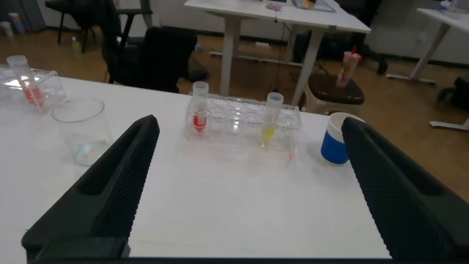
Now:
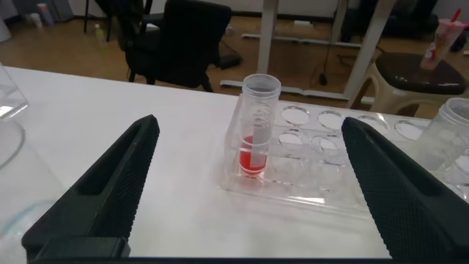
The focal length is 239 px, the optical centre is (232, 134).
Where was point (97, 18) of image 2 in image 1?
[70, 30]
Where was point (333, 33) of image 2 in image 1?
[286, 54]
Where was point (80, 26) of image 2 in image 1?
[54, 37]
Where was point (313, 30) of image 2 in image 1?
[270, 51]
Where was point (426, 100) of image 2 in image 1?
[338, 108]
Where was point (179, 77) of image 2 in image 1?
[154, 87]
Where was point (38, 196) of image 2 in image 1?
[104, 131]
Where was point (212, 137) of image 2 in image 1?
[180, 117]
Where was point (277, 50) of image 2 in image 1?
[239, 67]
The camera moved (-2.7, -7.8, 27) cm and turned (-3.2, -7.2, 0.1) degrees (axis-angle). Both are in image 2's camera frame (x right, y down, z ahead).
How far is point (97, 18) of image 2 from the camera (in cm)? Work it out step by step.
Same point in image 1: (70, 30)
Lens distortion: small
Corrected for the turn = (70, 30) rotated by (3.2, 7.2, -0.1) degrees = (107, 22)
Shift in x = 107 - 97 = 10 px
Pixels from centre = 107 - 232 = -125 px
Depth = (focal length * move right - pixels from centre * move ahead) / shift = (239 * (-2.7) - (-125) * 27) / 10 = (-645.3 - (-3375)) / 10 = 2729.7 / 10 = 273.0 cm
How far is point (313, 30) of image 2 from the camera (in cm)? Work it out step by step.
Same point in image 1: (270, 51)
Lens distortion: small
Corrected for the turn = (270, 51) rotated by (3.2, 7.2, -0.1) degrees = (303, 33)
Shift in x = 303 - 313 = -10 px
Pixels from centre = 303 - 232 = 71 px
Depth = (focal length * move right - pixels from centre * move ahead) / shift = (239 * (-2.7) - 71 * 27) / (-10) = (-645.3 - 1917) / (-10) = -2562.3 / (-10) = 256.2 cm
